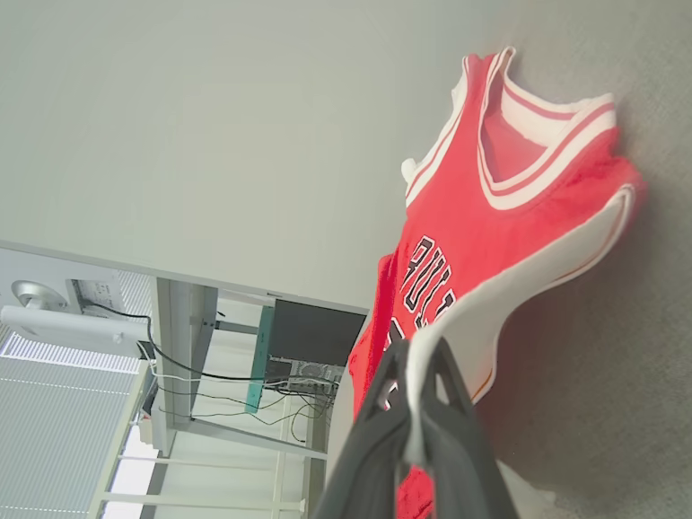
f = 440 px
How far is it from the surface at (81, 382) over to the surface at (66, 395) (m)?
0.06 meters
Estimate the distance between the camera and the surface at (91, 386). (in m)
1.80 meters
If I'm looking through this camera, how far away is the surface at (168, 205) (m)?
0.81 meters
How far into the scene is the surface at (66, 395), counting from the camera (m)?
1.76 meters
